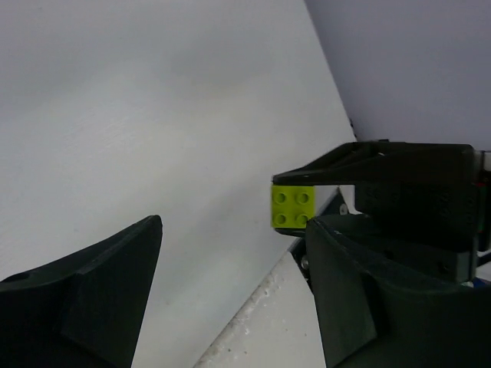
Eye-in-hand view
To grab the lime green lego, do I steer left or right?
right
